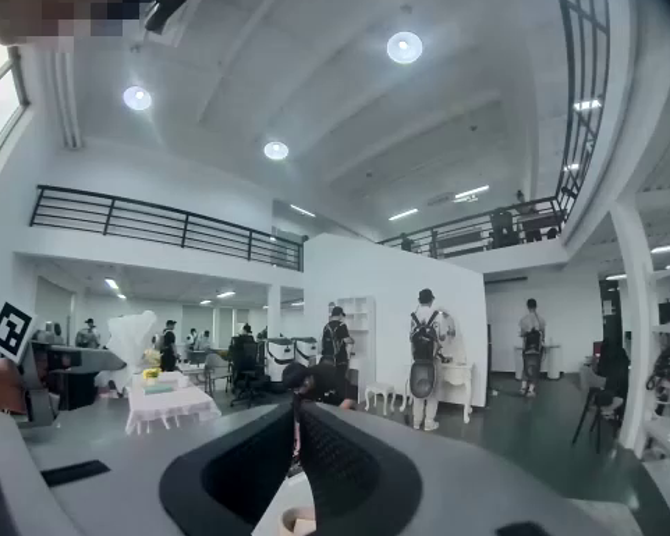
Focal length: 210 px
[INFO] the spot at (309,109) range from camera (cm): 439
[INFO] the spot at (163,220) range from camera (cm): 328
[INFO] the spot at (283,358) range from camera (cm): 375
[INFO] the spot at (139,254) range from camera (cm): 273
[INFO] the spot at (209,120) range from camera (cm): 401
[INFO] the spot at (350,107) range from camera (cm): 446
